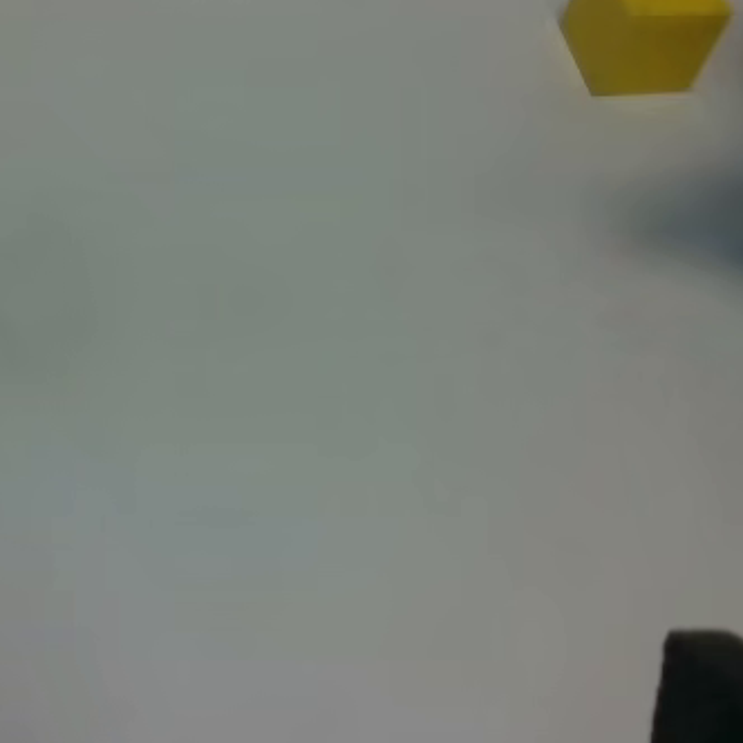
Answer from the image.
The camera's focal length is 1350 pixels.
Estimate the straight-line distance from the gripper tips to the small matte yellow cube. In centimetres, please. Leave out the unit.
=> 41.4
